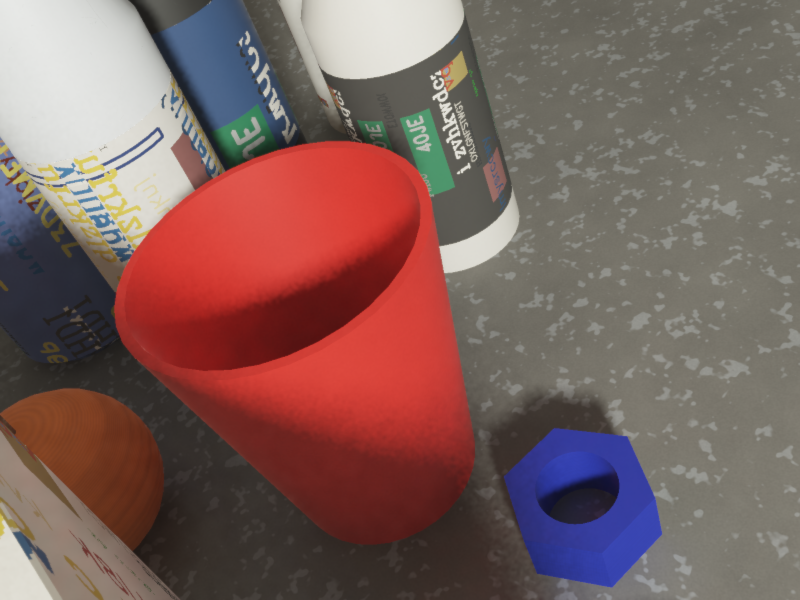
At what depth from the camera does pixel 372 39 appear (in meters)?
0.296

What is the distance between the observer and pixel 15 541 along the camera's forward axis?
0.402 feet

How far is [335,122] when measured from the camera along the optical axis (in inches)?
18.32

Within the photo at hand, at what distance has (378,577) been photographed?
0.282m

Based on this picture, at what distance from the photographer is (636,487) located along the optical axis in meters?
0.254

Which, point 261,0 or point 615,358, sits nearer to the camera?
point 615,358

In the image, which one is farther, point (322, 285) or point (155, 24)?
point (155, 24)

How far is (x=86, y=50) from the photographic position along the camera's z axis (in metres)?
0.273

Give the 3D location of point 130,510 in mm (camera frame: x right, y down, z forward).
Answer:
(-87, 68, 291)

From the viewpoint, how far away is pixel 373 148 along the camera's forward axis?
0.857 ft

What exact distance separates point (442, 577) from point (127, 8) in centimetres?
20.5

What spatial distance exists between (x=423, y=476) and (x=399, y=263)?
6.7cm

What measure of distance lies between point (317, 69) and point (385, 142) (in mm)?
132

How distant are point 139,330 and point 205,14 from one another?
15.1 centimetres

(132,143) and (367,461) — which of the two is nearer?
(367,461)

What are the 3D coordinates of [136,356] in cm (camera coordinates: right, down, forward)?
(-6.7, 1.4, 22.8)

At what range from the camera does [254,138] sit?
0.377 meters

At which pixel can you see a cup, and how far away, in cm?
[284, 290], 29.9 cm
